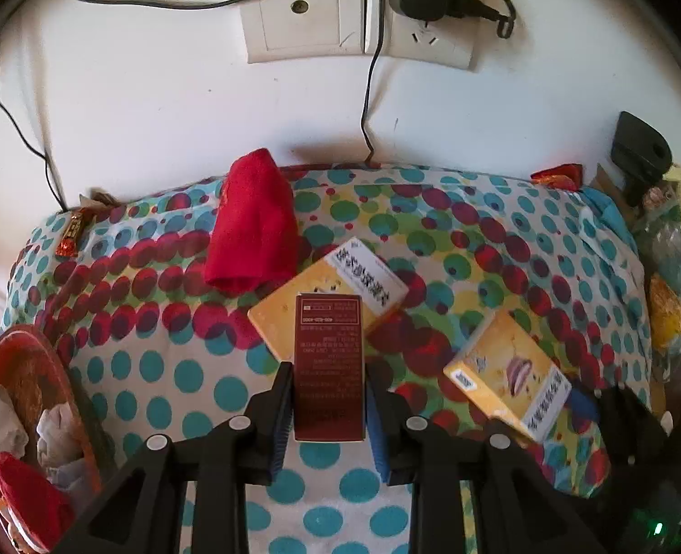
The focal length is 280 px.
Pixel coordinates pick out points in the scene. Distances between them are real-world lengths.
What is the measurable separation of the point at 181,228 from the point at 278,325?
0.487 ft

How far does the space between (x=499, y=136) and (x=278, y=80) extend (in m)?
0.21

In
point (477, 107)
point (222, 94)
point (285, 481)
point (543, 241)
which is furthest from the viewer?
point (543, 241)

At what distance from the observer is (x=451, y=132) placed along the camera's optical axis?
0.733ft

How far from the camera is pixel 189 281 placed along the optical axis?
19.7cm

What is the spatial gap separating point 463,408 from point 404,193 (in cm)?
18.4

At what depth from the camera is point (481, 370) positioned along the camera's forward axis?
140 mm

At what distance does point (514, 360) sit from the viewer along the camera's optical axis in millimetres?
141

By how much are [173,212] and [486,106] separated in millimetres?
312

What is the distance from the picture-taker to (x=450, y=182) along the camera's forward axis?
250mm

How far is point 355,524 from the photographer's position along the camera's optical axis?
120 mm

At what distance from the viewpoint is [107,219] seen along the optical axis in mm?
233

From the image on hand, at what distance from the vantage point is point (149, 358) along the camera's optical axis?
6.54 inches

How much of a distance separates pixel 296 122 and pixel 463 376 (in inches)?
9.03

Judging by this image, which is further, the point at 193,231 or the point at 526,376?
the point at 193,231

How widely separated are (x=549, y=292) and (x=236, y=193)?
26.8 centimetres

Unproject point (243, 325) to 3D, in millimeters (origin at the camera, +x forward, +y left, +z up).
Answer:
(182, 67, -33)

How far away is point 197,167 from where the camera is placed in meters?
0.23

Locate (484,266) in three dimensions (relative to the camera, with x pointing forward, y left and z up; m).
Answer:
(0.207, -0.118, 0.010)

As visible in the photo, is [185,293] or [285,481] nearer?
[285,481]

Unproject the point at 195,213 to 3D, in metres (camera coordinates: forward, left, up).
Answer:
(0.230, 0.134, 0.061)

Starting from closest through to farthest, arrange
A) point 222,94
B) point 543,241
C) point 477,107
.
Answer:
1. point 222,94
2. point 477,107
3. point 543,241

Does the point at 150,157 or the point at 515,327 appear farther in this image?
the point at 150,157
